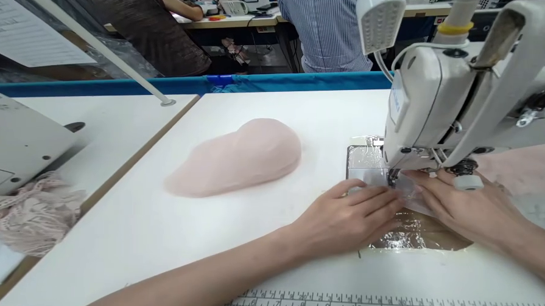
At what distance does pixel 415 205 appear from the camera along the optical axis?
203 mm

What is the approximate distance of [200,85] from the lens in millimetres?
694

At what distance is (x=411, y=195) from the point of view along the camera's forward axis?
0.223 meters

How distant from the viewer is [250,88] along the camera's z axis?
667 millimetres

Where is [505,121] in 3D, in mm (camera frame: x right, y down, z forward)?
(131, -26, 77)

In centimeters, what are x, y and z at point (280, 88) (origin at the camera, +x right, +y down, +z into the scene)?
(3.1, -25.5, 61.7)

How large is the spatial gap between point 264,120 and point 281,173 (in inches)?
5.04

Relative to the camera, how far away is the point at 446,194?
0.160 metres

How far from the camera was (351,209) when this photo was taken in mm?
182

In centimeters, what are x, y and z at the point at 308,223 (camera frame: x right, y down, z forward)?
(3.8, 9.9, 20.0)

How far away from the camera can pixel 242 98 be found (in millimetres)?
530

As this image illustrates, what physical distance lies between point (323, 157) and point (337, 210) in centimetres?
15.3

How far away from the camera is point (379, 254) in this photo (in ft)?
0.619

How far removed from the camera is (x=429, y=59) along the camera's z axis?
9.0 centimetres
